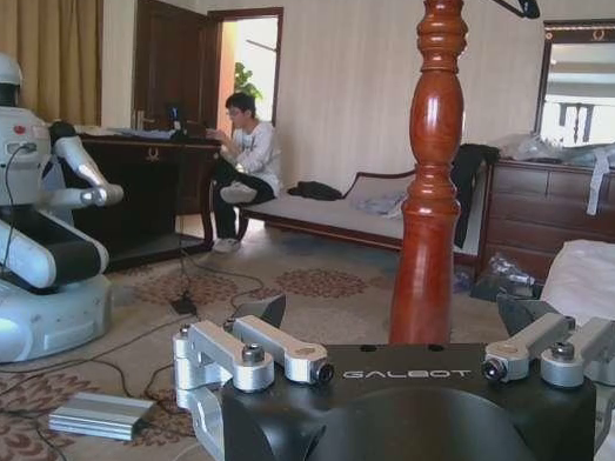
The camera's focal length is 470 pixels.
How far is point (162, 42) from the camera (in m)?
4.323
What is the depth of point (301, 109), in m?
4.369
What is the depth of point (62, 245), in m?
1.713
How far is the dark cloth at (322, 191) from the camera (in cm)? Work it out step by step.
True size ≈ 42.4 cm
Edge pixels: (295, 186), (341, 195)
Apparent size = sqrt((341 - 295)^2 + (195 - 186)^2) = 47 px
Depth = focal length * true size / apparent size = 470 * 42.4 / 47 = 424.0 cm
